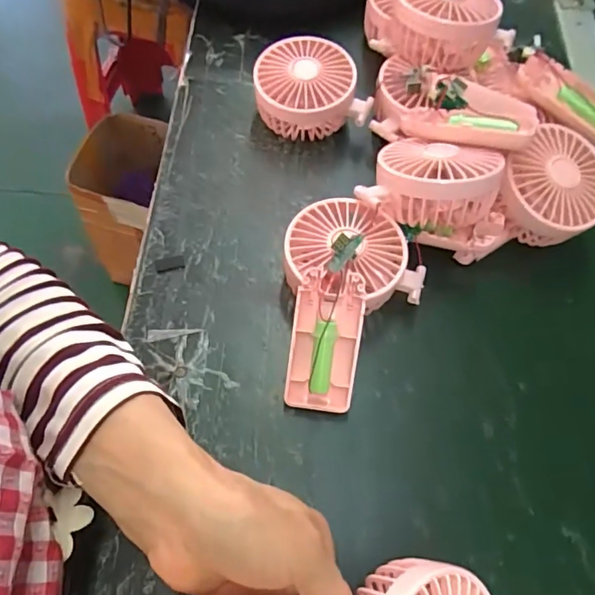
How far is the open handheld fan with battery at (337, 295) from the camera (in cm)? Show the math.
Endpoints: (343, 198), (343, 413)
True size ~ 15.5 cm
Size in the image = 413 - 198 = 215 px
Focal length ~ 470 px
Depth = focal length * true size / size in the image = 470 * 15.5 / 215 = 33.9 cm
